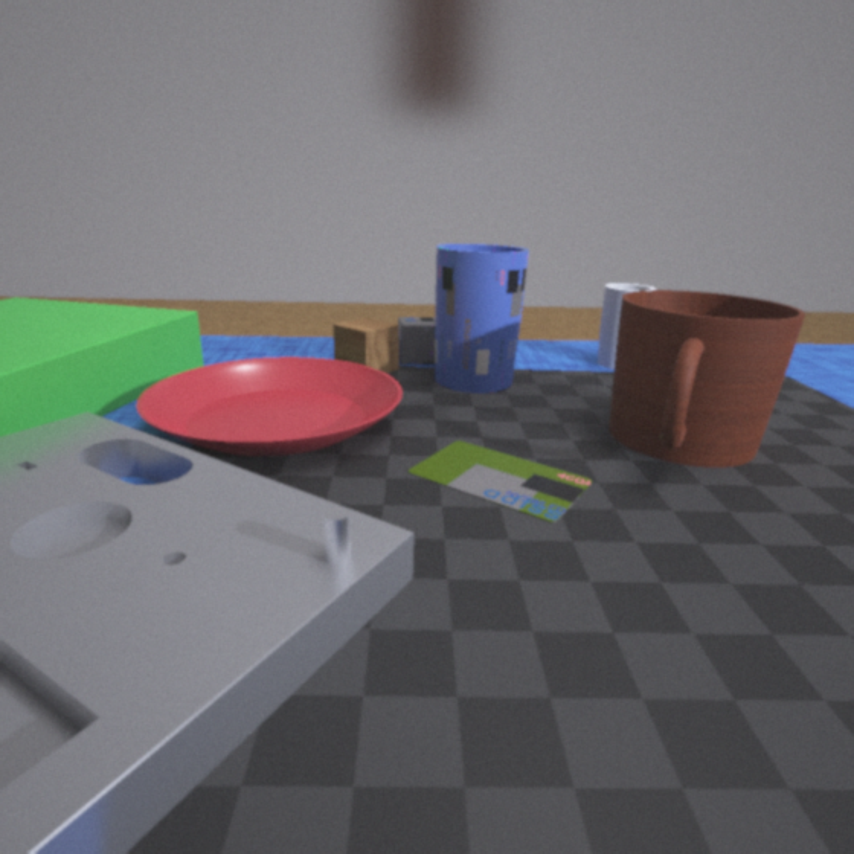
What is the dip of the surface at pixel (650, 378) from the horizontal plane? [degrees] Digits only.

87

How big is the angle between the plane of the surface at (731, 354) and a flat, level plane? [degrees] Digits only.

87

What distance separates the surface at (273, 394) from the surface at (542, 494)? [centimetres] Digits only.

21

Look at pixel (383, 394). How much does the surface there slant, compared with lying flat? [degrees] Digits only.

39

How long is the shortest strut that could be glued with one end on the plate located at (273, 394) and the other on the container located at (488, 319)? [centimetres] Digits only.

6

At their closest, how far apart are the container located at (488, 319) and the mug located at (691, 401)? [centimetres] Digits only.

8

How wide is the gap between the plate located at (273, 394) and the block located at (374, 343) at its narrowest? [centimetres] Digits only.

3

